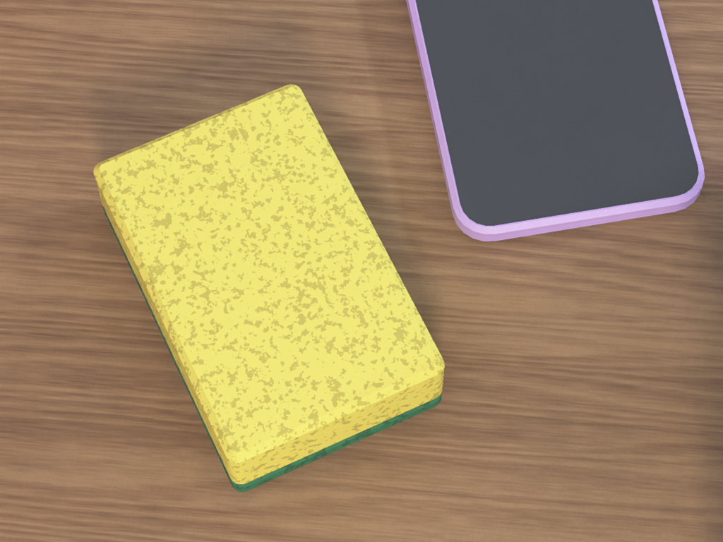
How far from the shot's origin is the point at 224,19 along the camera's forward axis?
2.063ft

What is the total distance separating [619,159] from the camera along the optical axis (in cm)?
59.9

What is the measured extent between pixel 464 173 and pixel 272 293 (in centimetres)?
7.6

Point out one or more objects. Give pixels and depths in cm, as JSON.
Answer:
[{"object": "sponge", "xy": [270, 286], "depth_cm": 56.0}]

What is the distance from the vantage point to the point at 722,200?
23.71 inches

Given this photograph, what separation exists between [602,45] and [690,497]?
143mm

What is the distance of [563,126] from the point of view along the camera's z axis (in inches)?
23.76

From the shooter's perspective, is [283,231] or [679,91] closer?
[283,231]

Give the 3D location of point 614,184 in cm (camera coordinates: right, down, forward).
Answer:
(7.5, -2.6, 59.5)

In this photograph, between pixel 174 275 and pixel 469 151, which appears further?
pixel 469 151

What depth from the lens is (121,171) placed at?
57.5 centimetres

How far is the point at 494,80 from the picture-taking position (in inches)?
24.02

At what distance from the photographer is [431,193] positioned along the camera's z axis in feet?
1.980

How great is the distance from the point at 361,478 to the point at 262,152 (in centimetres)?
9.7

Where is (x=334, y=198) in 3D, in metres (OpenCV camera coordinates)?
(-0.008, -0.021, 0.571)

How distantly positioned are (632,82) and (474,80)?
0.048 metres

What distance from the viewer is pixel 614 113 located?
605 millimetres
